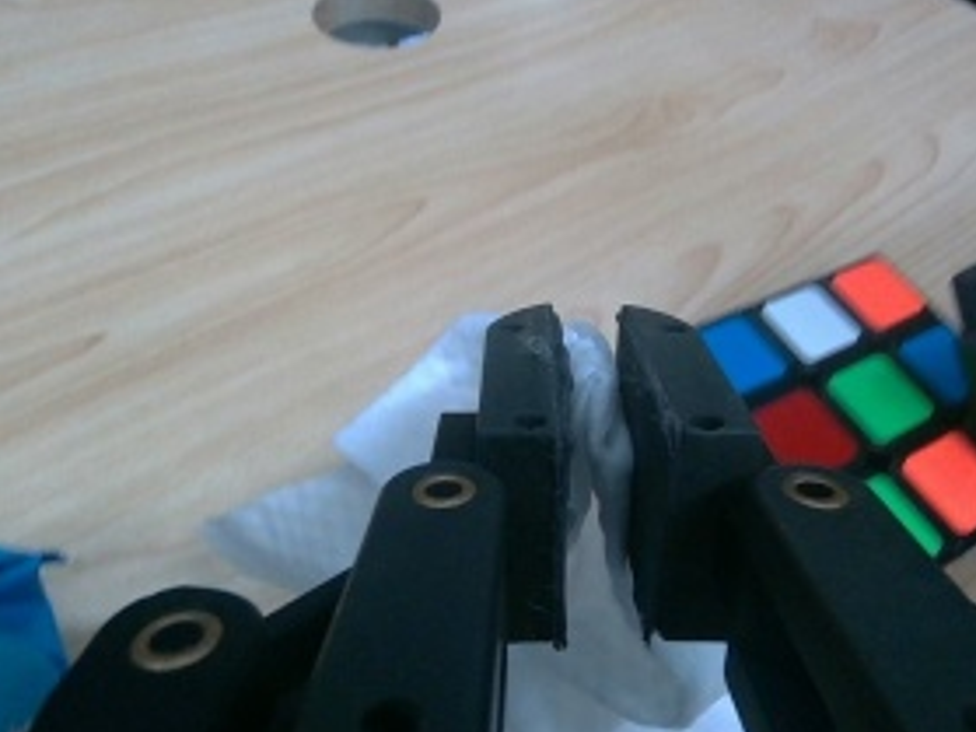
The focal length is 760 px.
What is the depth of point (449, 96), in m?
0.270
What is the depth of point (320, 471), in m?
0.178
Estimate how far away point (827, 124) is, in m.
0.282
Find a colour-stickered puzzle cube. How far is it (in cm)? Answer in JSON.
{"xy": [841, 358], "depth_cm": 13.9}
